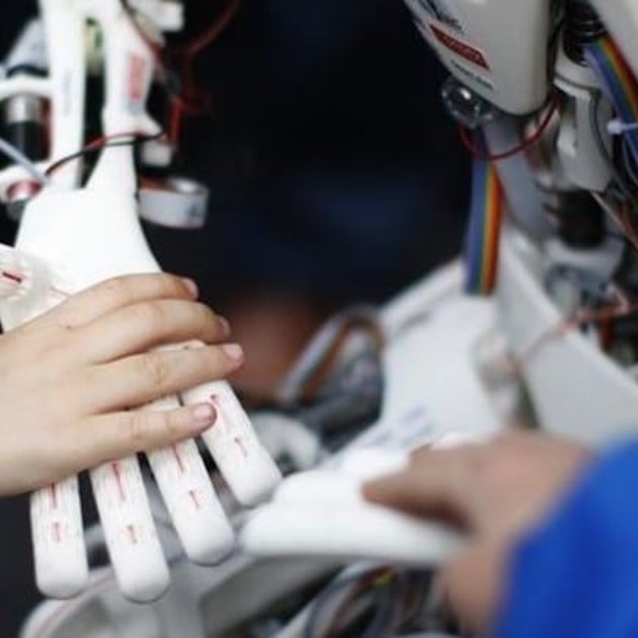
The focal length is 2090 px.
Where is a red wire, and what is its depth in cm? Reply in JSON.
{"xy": [521, 144], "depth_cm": 91.9}
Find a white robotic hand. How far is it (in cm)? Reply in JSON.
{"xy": [118, 477], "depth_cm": 83.1}
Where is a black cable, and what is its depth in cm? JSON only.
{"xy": [94, 150], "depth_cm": 93.7}
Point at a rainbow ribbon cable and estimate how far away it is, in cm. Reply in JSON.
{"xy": [632, 110], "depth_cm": 80.8}
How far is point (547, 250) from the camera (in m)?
1.000
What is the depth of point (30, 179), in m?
0.925
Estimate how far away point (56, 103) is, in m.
0.946
